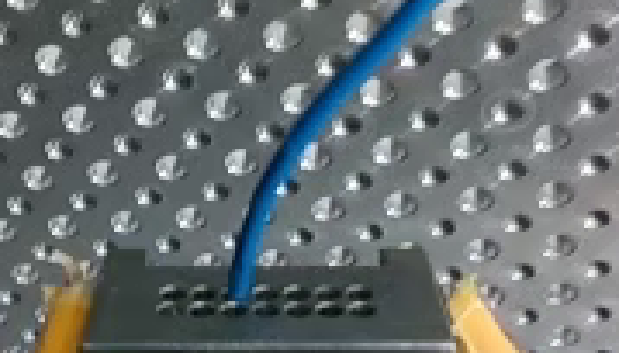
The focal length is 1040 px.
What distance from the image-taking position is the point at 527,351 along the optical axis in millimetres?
327

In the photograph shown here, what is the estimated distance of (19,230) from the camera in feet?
1.019

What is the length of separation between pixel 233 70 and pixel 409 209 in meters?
0.066

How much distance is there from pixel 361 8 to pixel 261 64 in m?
0.030

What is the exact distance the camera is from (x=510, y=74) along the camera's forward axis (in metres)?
0.255

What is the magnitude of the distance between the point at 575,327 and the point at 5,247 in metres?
0.175

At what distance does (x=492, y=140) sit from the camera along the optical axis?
0.885 feet

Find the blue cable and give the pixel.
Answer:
(389, 39)

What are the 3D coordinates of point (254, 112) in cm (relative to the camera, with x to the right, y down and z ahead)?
(-1.4, -1.7, 27.0)

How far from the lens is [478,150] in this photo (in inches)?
10.73

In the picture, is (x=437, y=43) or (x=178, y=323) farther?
(x=437, y=43)

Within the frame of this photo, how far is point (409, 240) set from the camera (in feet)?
0.977

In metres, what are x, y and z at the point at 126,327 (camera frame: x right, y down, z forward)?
(-0.022, 0.018, 0.122)

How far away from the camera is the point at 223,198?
0.293 metres

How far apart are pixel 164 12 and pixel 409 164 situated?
77mm

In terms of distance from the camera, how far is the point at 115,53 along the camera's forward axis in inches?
10.26

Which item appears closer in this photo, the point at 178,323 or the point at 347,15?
the point at 178,323

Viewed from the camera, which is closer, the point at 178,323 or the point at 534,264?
the point at 178,323
